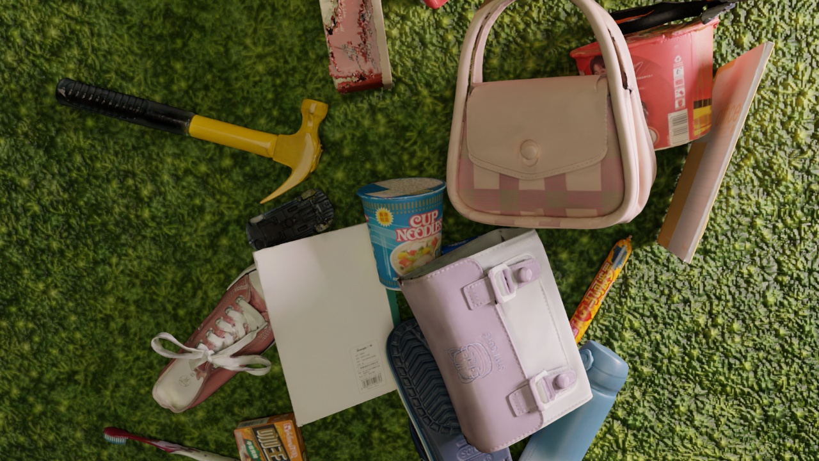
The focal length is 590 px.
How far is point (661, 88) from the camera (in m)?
0.542
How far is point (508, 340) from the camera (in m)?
0.562
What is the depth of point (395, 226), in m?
0.603
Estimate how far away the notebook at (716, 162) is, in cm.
59.7
